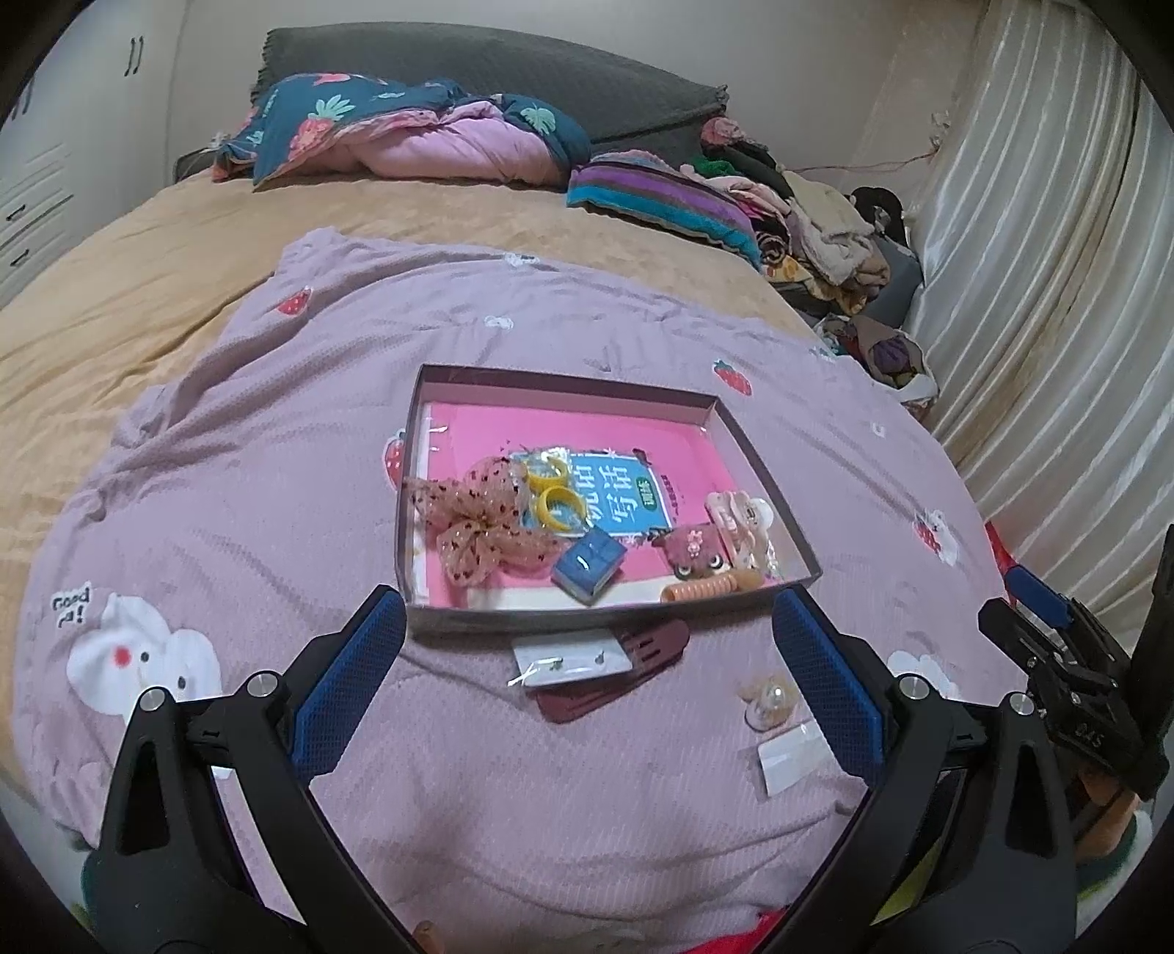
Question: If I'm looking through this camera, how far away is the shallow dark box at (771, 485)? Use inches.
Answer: Roughly 15.1 inches.

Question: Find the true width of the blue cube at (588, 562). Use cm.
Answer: roughly 3.5 centimetres

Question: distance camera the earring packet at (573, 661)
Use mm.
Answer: Depth: 241 millimetres.

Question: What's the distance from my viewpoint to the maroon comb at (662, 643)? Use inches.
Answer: Roughly 10.5 inches.

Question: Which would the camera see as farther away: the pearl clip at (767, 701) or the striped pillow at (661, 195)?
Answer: My answer is the striped pillow.

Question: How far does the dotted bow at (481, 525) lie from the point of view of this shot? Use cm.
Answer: The depth is 28.8 centimetres.

